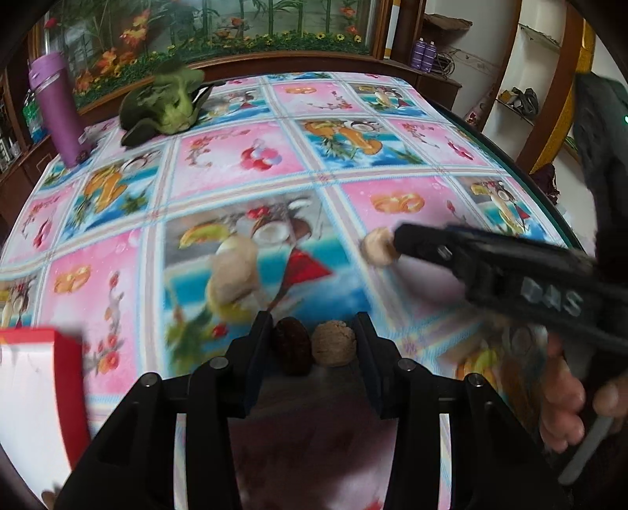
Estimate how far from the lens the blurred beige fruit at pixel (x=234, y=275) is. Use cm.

11.8 cm

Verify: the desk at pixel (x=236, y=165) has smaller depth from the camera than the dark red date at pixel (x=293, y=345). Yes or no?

no

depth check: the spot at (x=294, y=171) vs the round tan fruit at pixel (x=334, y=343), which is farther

the spot at (x=294, y=171)

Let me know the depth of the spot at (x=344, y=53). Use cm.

90.4 cm

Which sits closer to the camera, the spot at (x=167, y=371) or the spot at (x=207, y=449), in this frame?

the spot at (x=207, y=449)

